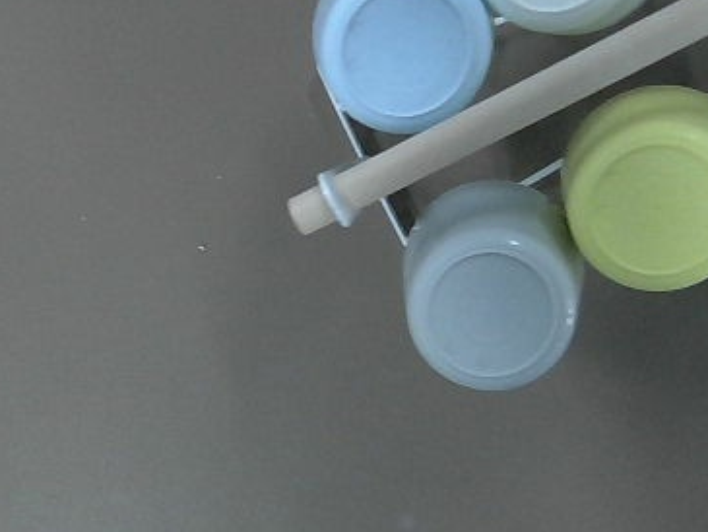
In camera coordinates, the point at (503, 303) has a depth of 31.4 cm.
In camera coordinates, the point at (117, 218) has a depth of 48.0 cm.
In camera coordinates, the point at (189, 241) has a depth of 47.7 cm.
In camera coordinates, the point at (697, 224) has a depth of 30.1 cm.
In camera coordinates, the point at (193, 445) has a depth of 48.9 cm.
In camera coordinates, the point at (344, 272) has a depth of 47.0 cm.
